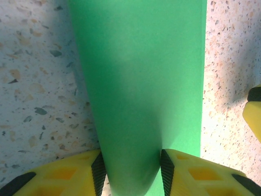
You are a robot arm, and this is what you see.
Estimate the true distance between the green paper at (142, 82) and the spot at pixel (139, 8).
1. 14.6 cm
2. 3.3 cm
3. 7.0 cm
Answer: 2. 3.3 cm
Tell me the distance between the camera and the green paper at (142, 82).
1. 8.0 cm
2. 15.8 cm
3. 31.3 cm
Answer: 1. 8.0 cm
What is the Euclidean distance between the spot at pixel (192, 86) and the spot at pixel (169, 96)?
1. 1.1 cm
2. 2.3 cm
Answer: 2. 2.3 cm
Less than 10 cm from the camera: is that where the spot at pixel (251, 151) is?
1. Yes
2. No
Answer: 2. No
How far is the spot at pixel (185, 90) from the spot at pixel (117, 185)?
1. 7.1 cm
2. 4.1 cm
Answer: 1. 7.1 cm
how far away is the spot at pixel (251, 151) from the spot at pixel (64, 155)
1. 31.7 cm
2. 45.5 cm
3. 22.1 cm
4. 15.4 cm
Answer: 3. 22.1 cm
